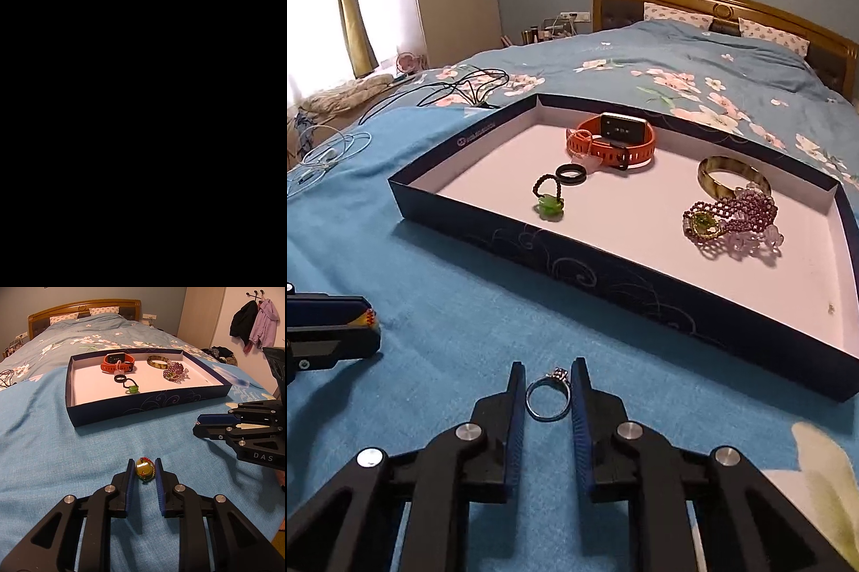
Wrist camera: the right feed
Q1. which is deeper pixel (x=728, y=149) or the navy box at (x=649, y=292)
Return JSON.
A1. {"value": "pixel (x=728, y=149)"}

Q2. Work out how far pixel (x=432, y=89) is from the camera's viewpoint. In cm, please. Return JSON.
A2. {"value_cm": 74.2}

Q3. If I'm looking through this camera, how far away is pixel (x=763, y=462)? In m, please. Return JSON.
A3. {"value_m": 0.100}

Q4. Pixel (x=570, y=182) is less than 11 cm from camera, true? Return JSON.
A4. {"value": false}

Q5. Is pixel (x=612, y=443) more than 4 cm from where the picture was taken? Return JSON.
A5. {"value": true}

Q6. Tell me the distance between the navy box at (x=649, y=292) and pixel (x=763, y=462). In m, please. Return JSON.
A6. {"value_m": 0.090}

